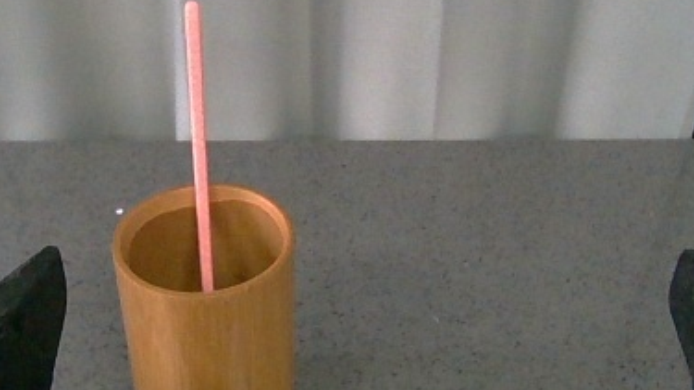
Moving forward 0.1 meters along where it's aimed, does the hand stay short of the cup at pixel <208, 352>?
Yes.
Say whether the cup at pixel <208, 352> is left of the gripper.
Yes.
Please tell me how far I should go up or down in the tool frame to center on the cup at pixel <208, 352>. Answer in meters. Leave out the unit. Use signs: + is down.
0.185
